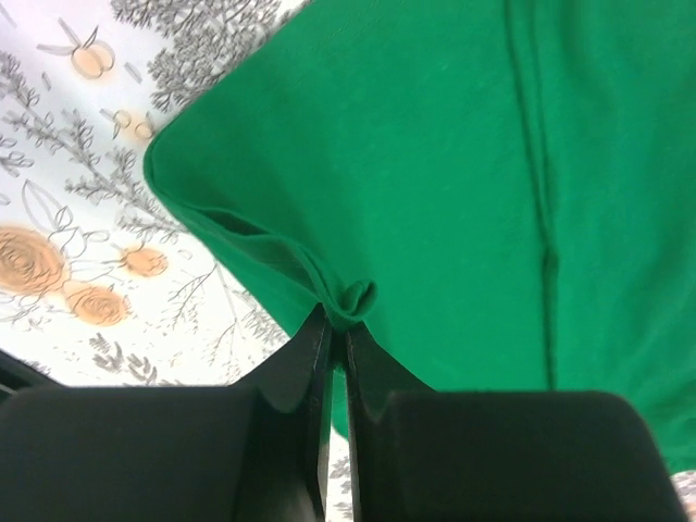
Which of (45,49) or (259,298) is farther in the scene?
(259,298)

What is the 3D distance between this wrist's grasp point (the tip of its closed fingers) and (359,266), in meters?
0.08

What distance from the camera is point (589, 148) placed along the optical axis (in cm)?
20.9

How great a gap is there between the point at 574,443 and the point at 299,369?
6.5 cm

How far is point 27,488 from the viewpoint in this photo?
3.0cm

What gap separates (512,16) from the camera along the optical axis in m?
0.17

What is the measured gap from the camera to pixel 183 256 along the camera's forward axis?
0.21 m

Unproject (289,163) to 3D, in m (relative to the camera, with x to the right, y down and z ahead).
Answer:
(-0.022, -0.046, 0.192)

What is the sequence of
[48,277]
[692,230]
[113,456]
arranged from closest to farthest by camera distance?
[113,456] < [48,277] < [692,230]

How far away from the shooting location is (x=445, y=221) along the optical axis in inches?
8.83

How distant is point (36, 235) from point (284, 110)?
129 mm

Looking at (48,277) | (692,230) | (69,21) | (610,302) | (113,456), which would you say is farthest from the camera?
(610,302)

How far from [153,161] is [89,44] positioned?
47mm

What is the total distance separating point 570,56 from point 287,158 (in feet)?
0.43

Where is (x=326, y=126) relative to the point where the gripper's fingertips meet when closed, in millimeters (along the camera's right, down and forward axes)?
(-4, -78, 36)

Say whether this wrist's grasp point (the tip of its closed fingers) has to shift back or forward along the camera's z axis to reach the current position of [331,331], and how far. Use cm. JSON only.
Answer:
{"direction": "back", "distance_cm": 1.8}

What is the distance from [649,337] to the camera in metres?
0.30

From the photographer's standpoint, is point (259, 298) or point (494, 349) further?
point (494, 349)

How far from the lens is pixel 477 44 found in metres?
0.17

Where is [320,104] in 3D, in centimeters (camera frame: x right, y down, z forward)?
(-0.8, -6.7, 17.9)

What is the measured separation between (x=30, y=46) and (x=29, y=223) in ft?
0.25

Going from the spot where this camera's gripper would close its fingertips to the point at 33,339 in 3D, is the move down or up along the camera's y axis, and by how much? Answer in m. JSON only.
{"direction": "down", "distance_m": 0.023}

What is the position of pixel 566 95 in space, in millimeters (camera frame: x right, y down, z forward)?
(103, -77, 192)

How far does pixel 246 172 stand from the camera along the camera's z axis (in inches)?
7.52

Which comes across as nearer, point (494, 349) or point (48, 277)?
point (48, 277)

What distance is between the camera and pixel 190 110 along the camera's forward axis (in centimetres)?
17.4

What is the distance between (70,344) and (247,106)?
0.17 metres
